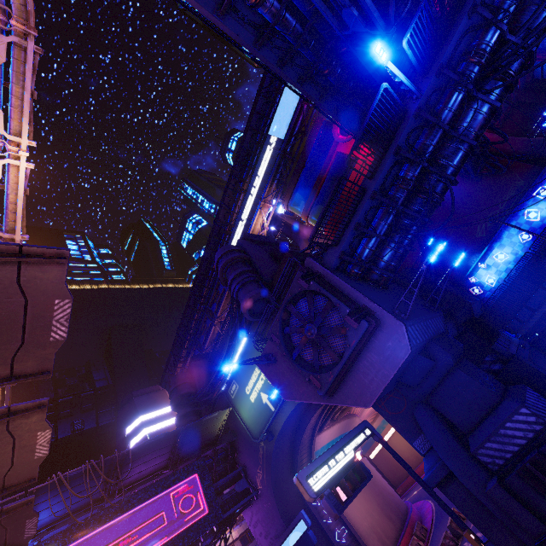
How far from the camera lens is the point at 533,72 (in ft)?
85.9

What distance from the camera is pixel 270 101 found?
4191 centimetres

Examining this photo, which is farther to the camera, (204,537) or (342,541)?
(342,541)

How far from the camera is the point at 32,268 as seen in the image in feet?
20.1

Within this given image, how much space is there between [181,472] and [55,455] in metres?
66.8

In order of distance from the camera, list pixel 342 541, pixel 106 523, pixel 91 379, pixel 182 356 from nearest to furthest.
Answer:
pixel 106 523
pixel 342 541
pixel 182 356
pixel 91 379

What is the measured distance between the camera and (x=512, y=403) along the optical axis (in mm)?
10422

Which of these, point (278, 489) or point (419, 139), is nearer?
point (419, 139)

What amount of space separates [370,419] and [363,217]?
178 ft

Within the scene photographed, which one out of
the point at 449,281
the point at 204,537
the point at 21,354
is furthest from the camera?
the point at 449,281

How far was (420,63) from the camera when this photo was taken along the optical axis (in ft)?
42.1

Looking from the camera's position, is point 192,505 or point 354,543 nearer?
point 192,505

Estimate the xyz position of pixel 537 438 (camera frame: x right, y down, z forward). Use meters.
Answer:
(9.56, 5.96, 9.85)

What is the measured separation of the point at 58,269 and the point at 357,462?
11.9m

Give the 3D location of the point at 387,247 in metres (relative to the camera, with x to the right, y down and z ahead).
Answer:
(5.71, -1.25, 13.58)

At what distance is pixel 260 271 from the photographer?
73.5ft

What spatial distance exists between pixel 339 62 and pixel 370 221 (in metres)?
8.37

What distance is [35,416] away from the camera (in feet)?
26.6

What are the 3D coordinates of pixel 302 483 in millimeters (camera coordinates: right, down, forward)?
(996, 7119, 9242)

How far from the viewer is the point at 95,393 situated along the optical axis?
232 feet

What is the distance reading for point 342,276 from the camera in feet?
43.3

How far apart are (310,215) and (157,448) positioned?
3220 cm

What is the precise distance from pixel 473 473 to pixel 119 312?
8301cm
